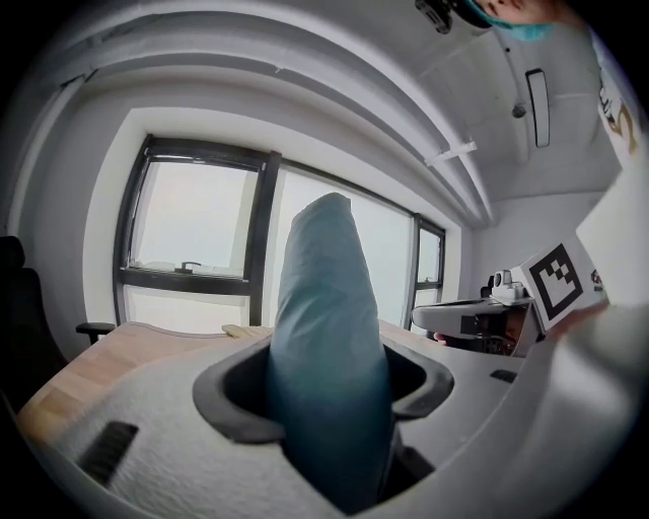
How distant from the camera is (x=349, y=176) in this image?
117.0 centimetres

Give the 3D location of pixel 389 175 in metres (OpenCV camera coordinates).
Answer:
(0.517, -0.642, 1.061)

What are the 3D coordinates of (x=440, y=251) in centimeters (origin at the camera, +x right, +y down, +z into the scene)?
(190.7, -9.6, 214.8)

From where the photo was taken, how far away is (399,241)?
166.9cm

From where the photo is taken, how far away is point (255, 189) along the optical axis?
0.905 m

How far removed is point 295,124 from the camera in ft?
2.298

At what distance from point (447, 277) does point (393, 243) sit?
4.373ft

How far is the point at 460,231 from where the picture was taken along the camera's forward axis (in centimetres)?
193.2

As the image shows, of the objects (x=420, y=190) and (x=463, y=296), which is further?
(x=463, y=296)

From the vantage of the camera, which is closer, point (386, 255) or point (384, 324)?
point (384, 324)

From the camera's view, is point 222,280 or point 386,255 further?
point 386,255

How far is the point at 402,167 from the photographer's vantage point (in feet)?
3.762

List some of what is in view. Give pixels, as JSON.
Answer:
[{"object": "umbrella", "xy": [330, 345]}]

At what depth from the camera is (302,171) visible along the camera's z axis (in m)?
1.075

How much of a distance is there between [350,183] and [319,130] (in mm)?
556

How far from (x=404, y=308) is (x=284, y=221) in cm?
167.8

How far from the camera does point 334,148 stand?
0.839 m

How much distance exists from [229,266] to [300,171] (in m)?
0.850
